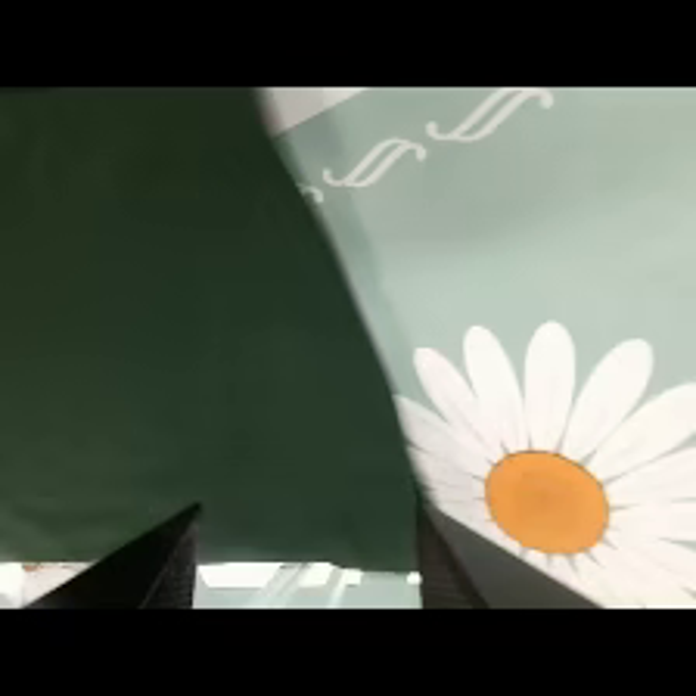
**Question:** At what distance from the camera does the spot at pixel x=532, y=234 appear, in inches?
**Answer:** 7.7 in

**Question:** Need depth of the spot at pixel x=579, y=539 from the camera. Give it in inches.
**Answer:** 9.1 in

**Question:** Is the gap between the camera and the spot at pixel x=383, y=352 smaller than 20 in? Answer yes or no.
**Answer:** yes

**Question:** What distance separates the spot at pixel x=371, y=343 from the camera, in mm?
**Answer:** 237 mm

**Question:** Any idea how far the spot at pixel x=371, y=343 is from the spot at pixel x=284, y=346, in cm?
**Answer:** 3.5 cm

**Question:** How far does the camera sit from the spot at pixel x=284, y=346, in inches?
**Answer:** 10.1 in

